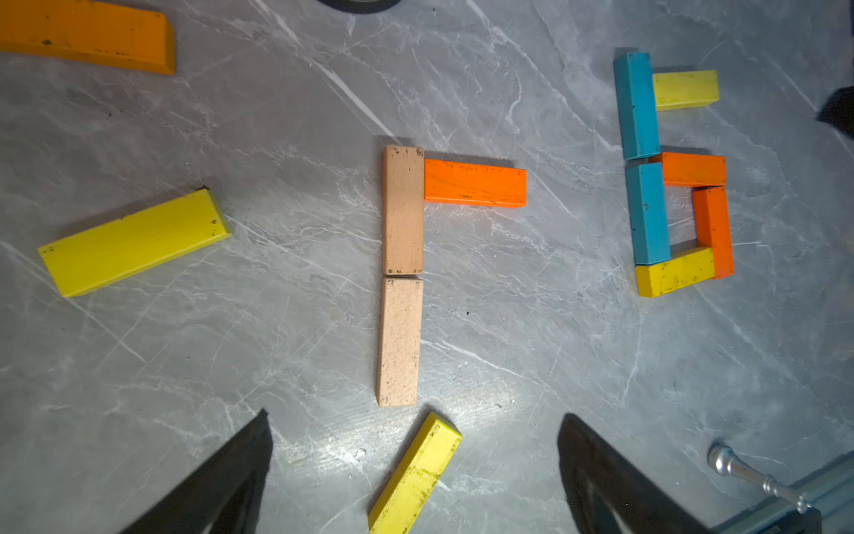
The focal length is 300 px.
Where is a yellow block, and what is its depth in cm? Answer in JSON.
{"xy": [138, 241], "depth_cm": 17.9}
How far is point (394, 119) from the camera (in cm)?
23.1
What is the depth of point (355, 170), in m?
0.224
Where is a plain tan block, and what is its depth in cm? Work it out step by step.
Location: (401, 290)
Endpoints: (380, 341), (420, 343)
Size in the image = sqrt((420 - 380)^2 + (343 - 341)^2) = 40 px
Physical size: about 3.0 cm
Distance from the camera = focal length * physical size / size in the image = 300 * 3.0 / 40 = 22.5 cm
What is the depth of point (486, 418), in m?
0.257
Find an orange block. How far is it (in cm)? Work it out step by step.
Location: (689, 169)
Endpoints: (686, 186), (688, 153)
Size in the image = sqrt((688 - 686)^2 + (186 - 153)^2) = 33 px
Physical size: about 3.1 cm
Distance from the camera = focal length * physical size / size in the image = 300 * 3.1 / 33 = 28.2 cm
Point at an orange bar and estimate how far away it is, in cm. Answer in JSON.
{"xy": [469, 184], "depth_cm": 23.4}
